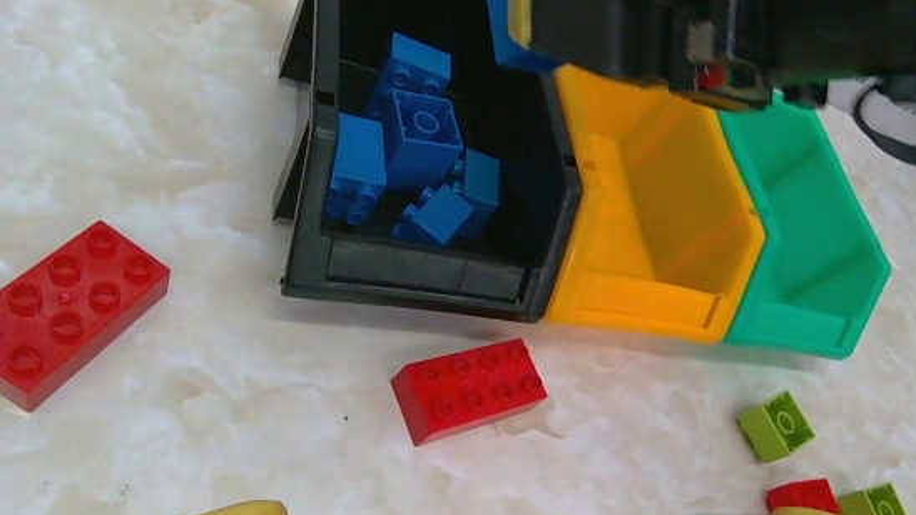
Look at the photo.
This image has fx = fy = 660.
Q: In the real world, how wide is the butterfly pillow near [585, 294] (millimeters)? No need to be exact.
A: No butterfly pillow in view.
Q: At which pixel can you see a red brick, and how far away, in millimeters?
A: [472, 390], 288 mm
